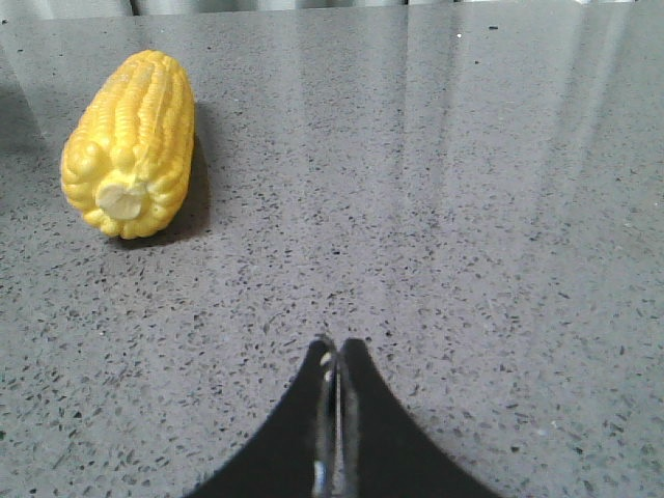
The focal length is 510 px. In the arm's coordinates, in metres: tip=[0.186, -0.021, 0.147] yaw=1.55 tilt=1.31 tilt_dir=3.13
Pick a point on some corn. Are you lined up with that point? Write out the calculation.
Corn: at (131, 141)
Going straight down, the gripper lands at: (346, 470)
Offset right in the image ≈ -0.078 m
Offset up in the image ≈ 0.109 m
Image right, in the arm's axes = (cos(yaw), sin(yaw)) = (cos(1.55), sin(1.55)) = (0.021, 1.000)
Image up, in the arm's axes = (-sin(yaw), cos(yaw)) = (-1.000, 0.021)
Move = offset right · image right + offset up · image up = -0.078 · (0.021, 1.000) + 0.109 · (-1.000, 0.021) = (-0.111, -0.076) m
New position = tip + move = (0.186, -0.021) + (-0.111, -0.076) = (0.075, -0.097) m
Distance to move = √((-0.111)² + (-0.076)²) = 0.135 m
Lined up (within 0.02 m)? 0.135 ≥ 0.02, so no
